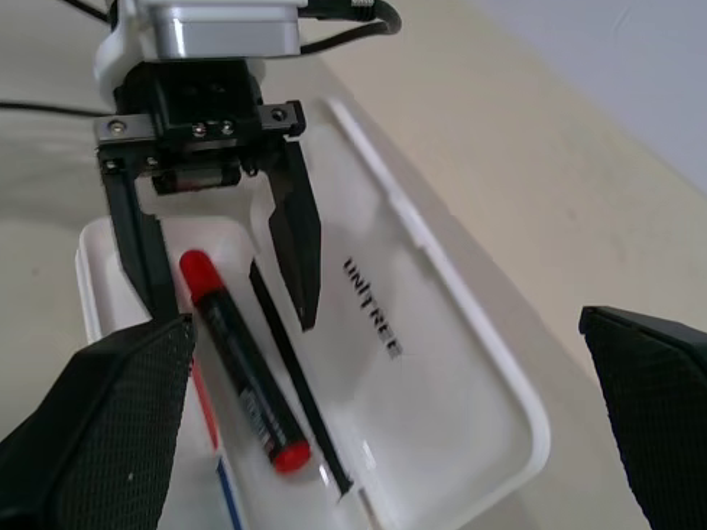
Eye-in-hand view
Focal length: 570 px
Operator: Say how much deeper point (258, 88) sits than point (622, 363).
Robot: about 116 millimeters
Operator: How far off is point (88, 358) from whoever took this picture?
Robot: about 74 millimeters
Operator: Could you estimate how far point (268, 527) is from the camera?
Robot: about 212 millimeters
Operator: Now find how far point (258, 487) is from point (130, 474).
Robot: about 164 millimeters
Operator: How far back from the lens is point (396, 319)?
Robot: about 232 millimeters
